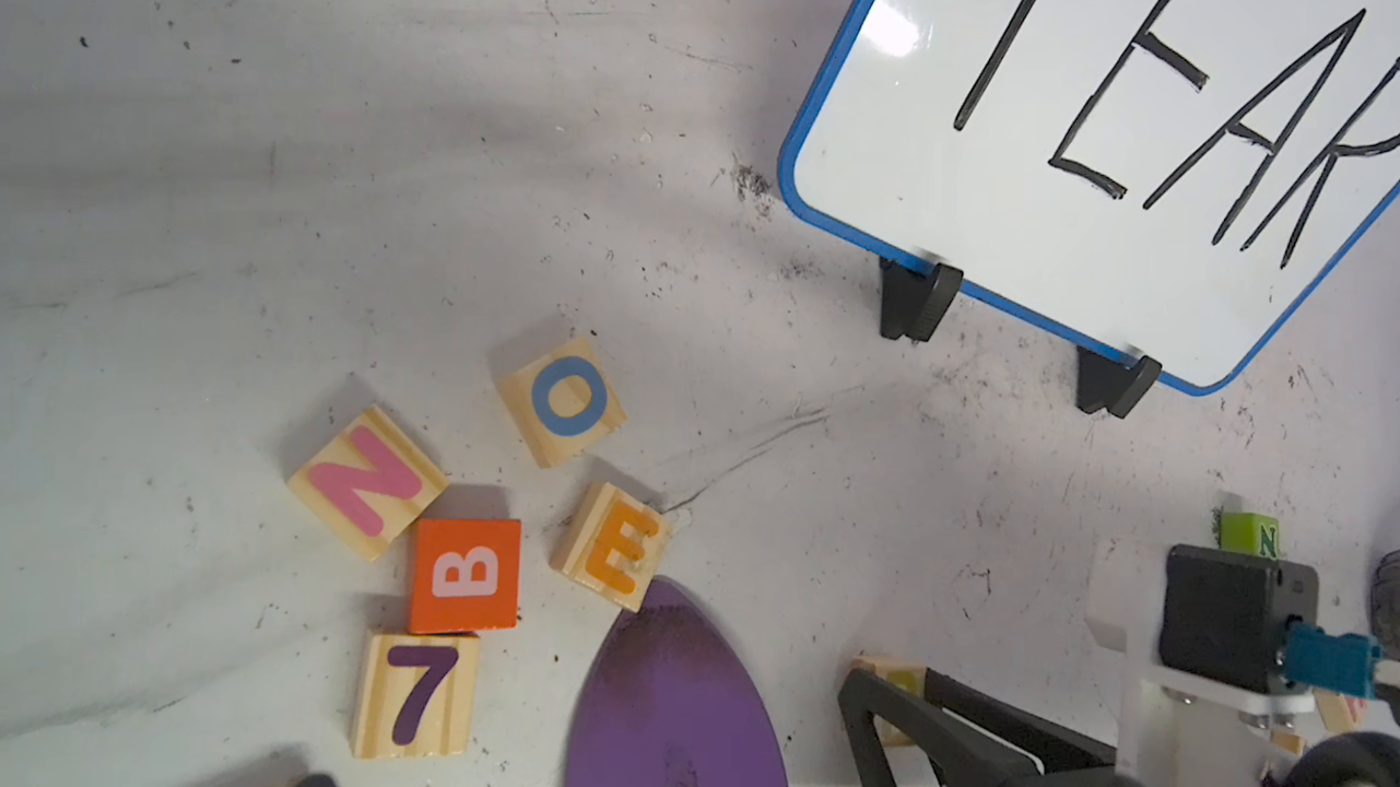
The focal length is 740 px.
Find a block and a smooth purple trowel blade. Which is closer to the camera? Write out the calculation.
Block: at (368, 481), depth ≈ 20.1 cm
Smooth purple trowel blade: at (674, 777), depth ≈ 22.7 cm
Depths: 20.1 < 22.7
Closer to the camera: block
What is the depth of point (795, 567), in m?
0.285
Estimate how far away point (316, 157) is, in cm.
21.6
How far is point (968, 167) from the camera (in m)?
0.286
